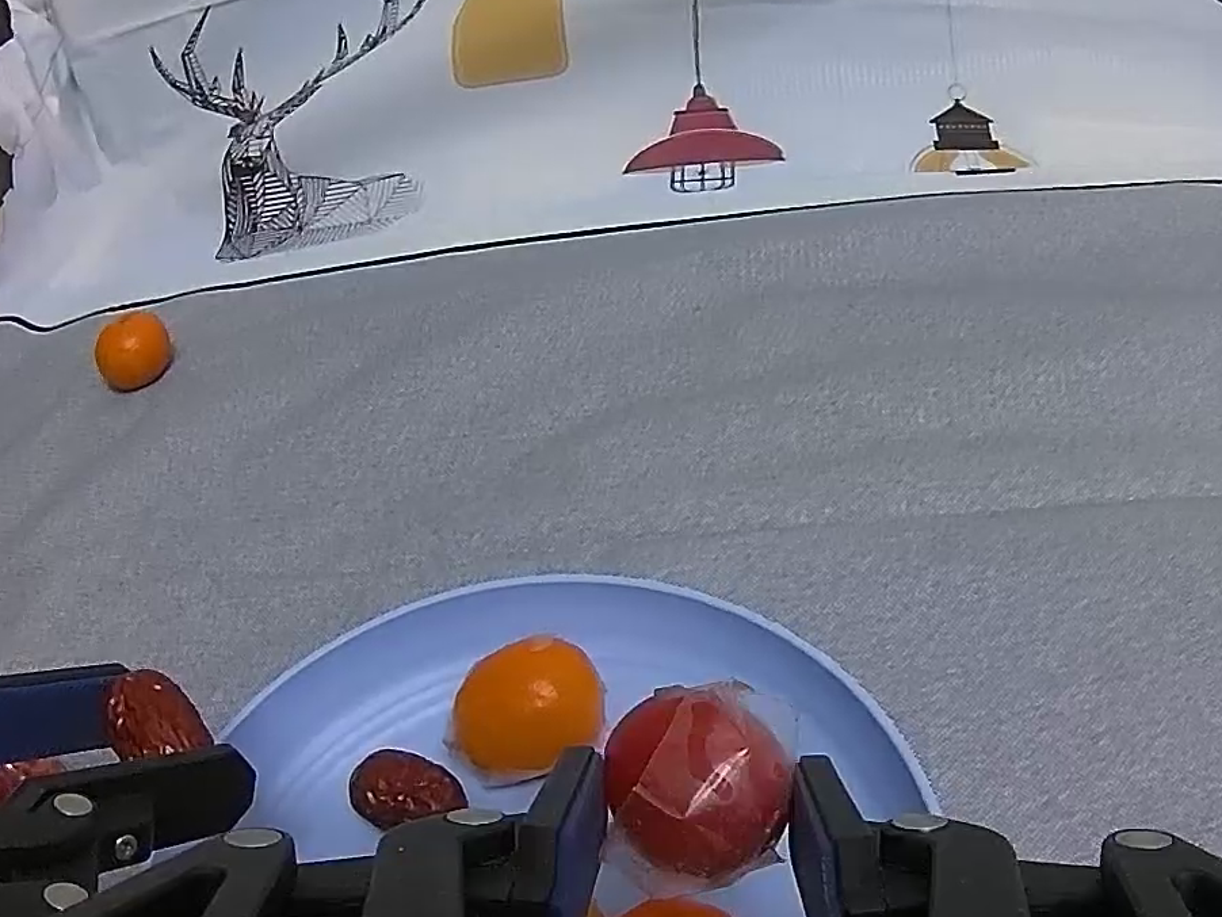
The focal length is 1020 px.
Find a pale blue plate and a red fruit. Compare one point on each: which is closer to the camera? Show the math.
Pale blue plate: pixel (370, 691), depth: about 27.6 cm
Red fruit: pixel (702, 776), depth: about 13.4 cm
Compare the depths: 13.4 < 27.6
Answer: red fruit
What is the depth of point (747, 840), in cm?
13.3
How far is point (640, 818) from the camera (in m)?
0.133
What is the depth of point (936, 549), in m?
0.304
